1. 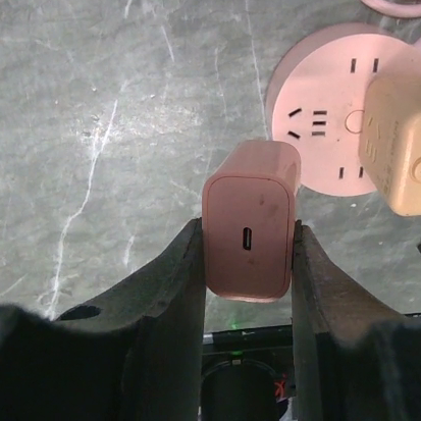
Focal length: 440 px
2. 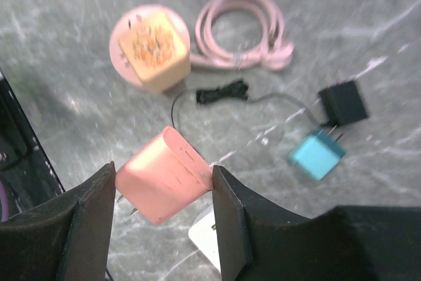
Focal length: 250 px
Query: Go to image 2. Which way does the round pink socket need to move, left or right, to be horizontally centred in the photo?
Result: right
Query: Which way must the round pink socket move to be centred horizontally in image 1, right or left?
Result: left
